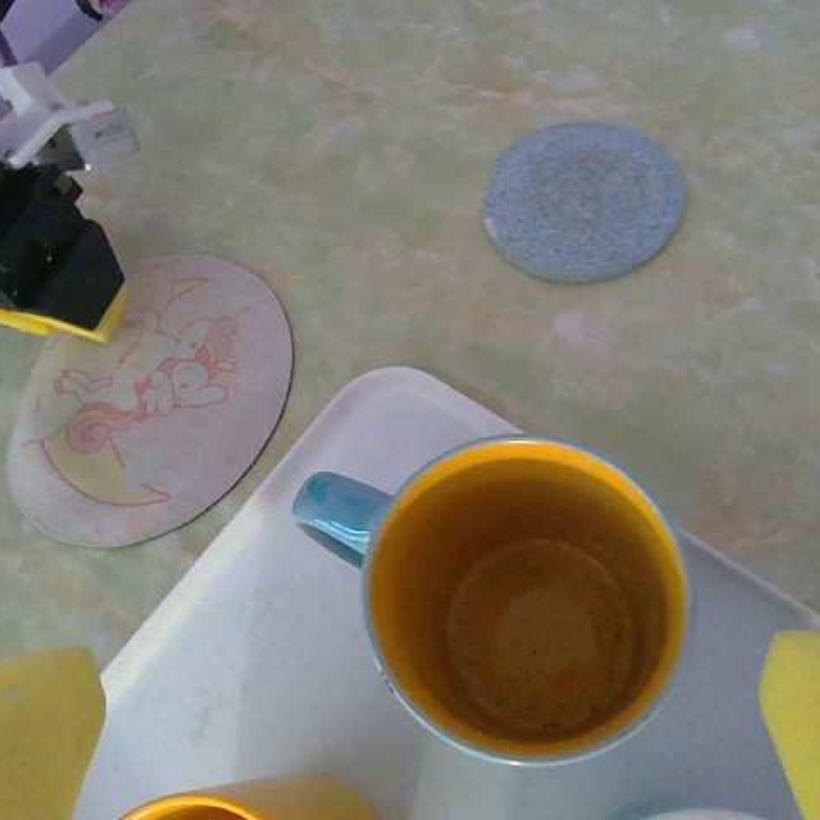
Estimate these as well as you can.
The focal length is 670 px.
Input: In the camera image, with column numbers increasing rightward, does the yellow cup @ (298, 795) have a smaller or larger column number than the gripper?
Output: smaller
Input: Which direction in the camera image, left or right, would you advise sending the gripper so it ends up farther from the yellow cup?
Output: right
